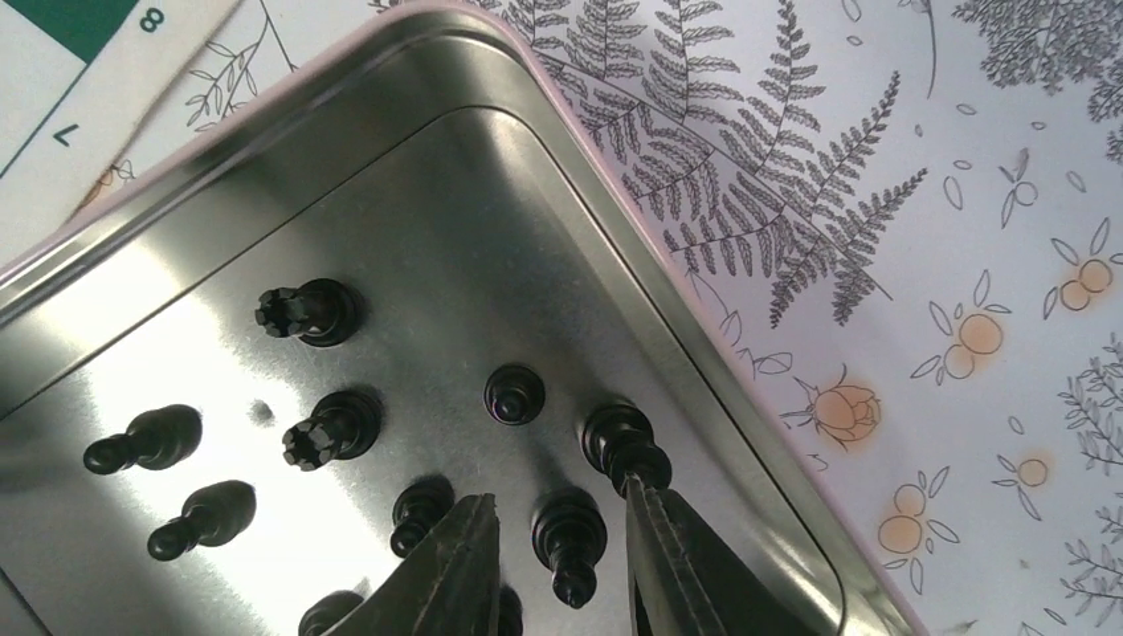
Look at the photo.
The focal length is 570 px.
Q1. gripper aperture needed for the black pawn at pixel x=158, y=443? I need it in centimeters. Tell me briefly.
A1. I'd estimate 1.3 cm.

